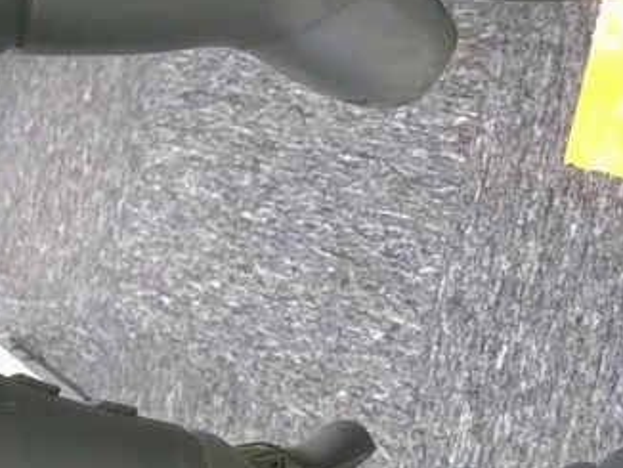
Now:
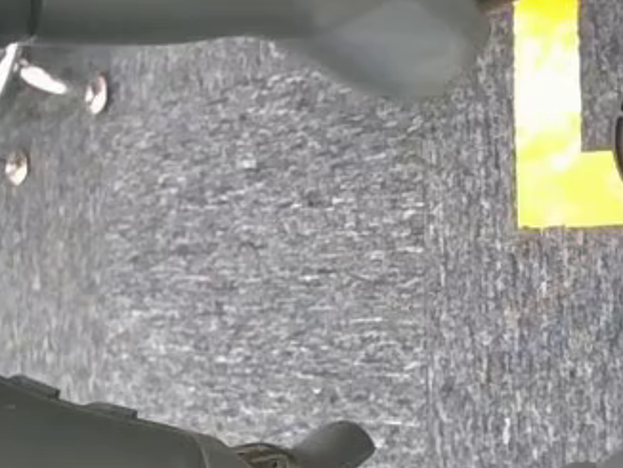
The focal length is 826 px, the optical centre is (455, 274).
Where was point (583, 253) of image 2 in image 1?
[621, 206]
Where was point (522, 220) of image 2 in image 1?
[570, 157]
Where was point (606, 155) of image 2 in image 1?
out of view
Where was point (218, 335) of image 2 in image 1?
[249, 191]
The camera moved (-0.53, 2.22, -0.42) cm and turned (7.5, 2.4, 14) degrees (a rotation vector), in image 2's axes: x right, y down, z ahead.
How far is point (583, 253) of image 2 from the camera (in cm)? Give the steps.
In image 1: (621, 206)
Lens distortion: small
Without the rotation = (621, 206) rotated by (-7.5, -2.4, -14) degrees = (577, 280)
Shift in y = 280 - 253 = 27 px
Pixels from centre = 280 - 274 = 6 px
Depth = (focal length × move down - pixels from centre × move ahead) / shift = (826 × 2.22 - 6 × (-0.42)) / 27 = (1833.72 - (-2.52)) / 27 = 1836.24 / 27 = 68.0 cm
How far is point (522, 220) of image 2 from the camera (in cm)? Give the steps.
In image 1: (570, 157)
Lens distortion: small
Without the rotation = (570, 157) rotated by (-7.5, -2.4, -14) degrees = (516, 245)
Shift in y = 245 - 220 = 25 px
Pixels from centre = 245 - 274 = -29 px
Depth = (focal length × move down - pixels from centre × move ahead) / shift = (826 × 2.22 - (-29) × (-0.42)) / 25 = (1833.72 - 12.18) / 25 = 1821.54 / 25 = 72.9 cm
